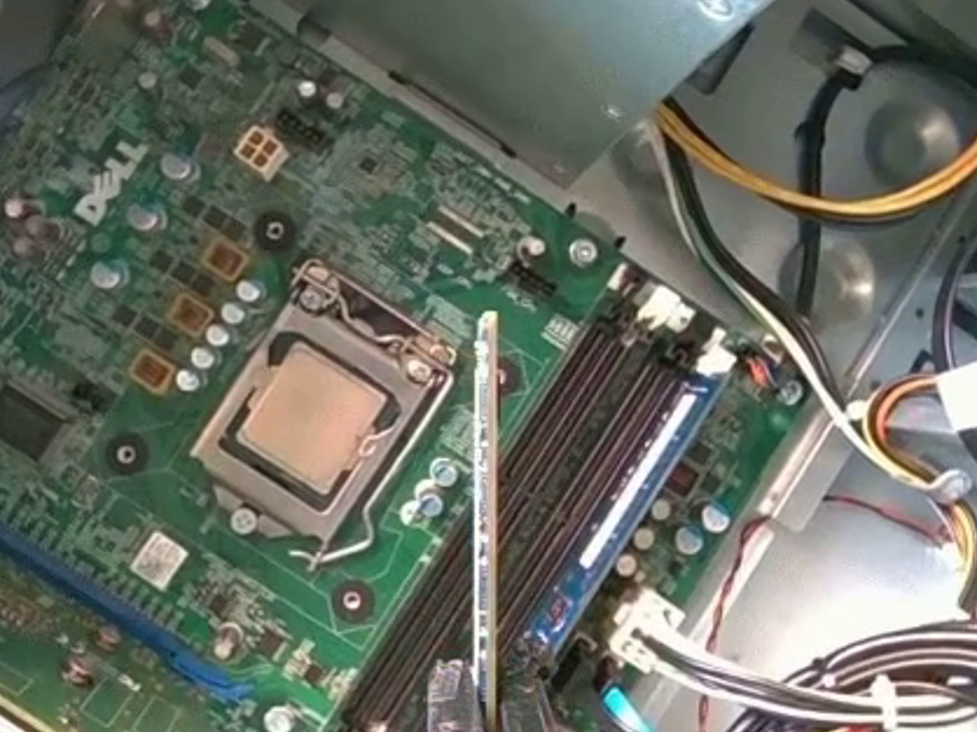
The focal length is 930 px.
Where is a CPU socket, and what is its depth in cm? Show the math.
Location: (335, 396)
Opposite edges: (261, 528), (391, 312)
Size in pixels = sqrt((391 - 261)^2 + (528 - 312)^2) = 252 px
True size ≈ 7.0 cm
Depth = focal length * true size / size in pixels = 930 * 7.0 / 252 = 25.8 cm
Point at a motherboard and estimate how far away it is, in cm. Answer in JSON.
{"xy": [108, 520], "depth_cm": 25.8}
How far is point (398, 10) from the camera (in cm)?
22.5
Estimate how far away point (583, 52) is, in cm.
18.4
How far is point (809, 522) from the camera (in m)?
0.285
